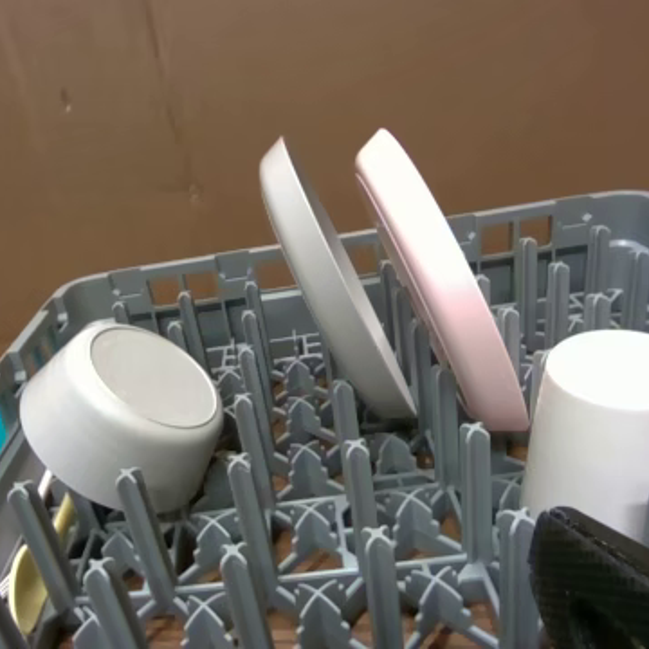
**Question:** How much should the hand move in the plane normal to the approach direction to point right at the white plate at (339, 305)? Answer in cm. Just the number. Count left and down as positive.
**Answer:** -3.8, +3.5

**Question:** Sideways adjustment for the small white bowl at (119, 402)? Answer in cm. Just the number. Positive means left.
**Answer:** +7.0

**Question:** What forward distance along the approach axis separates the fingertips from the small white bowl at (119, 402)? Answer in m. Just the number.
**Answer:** 0.180

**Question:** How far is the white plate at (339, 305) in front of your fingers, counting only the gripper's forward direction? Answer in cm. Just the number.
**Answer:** 18.1

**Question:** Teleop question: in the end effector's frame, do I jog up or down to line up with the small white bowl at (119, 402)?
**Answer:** down

